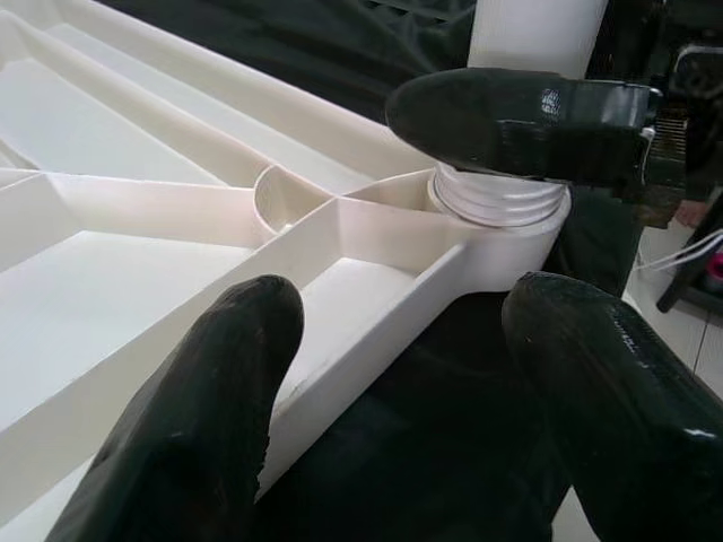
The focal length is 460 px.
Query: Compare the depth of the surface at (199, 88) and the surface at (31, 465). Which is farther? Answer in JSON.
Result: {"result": "surface at (199, 88)"}
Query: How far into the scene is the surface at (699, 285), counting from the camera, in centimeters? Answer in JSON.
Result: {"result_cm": 81.6}
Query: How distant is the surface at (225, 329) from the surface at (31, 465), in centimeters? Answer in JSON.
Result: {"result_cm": 5.2}
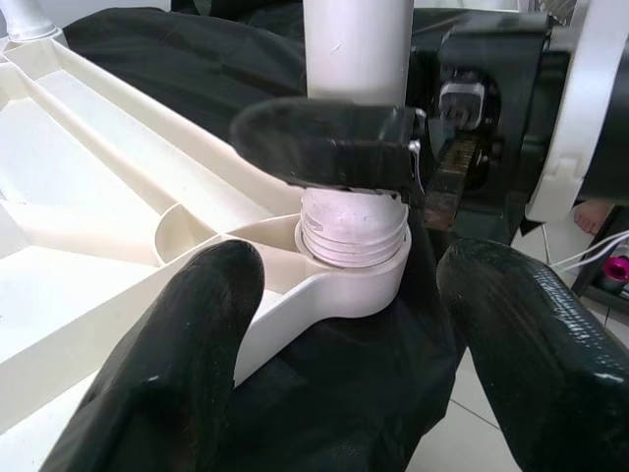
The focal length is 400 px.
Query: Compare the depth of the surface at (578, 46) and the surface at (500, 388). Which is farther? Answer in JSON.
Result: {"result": "surface at (578, 46)"}
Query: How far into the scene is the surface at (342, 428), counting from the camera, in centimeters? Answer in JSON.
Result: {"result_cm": 13.9}
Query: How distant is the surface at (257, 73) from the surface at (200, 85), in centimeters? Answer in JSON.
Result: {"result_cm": 5.2}
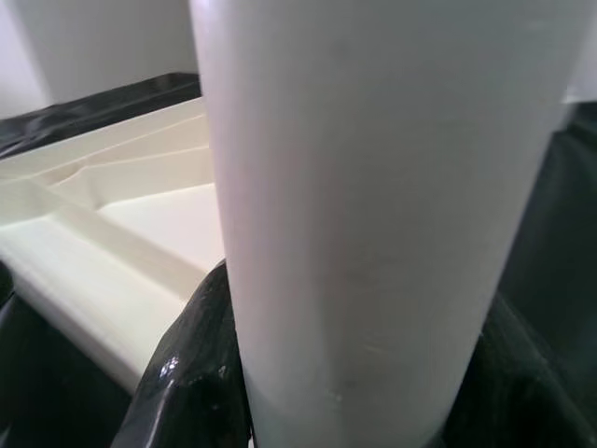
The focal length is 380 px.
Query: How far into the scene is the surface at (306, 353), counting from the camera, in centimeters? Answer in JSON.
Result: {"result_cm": 5.2}
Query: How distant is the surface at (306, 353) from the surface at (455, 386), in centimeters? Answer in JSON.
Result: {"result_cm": 2.5}
